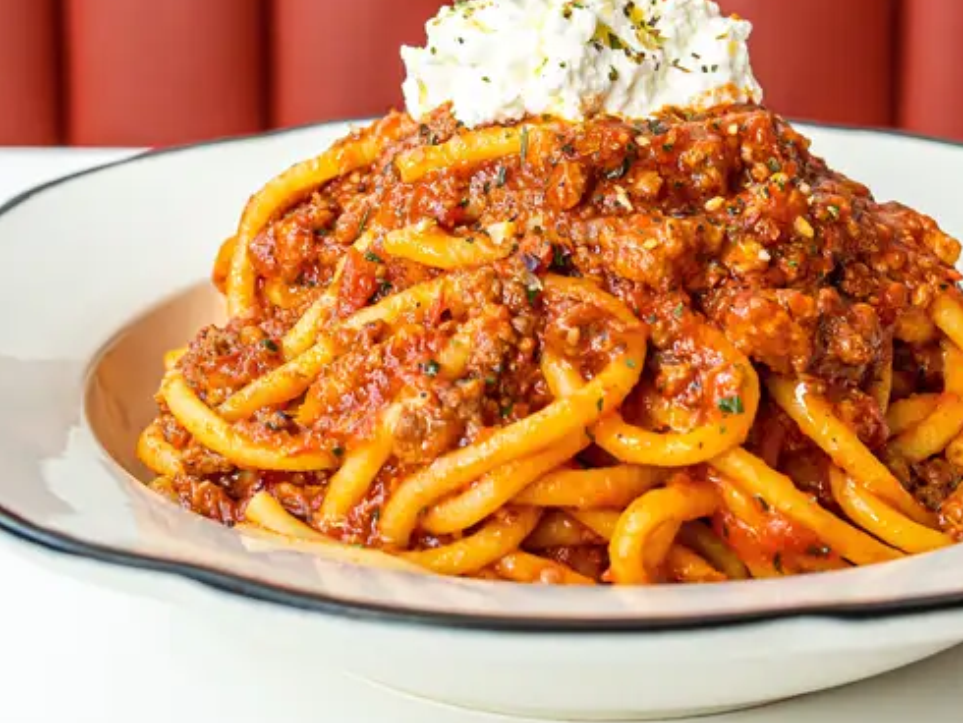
Question: how far away is the whipped ricotta dollop near 578,46 from the camera in this shot
Report lengths in centimetres. Leave out the unit.
Answer: 47.6

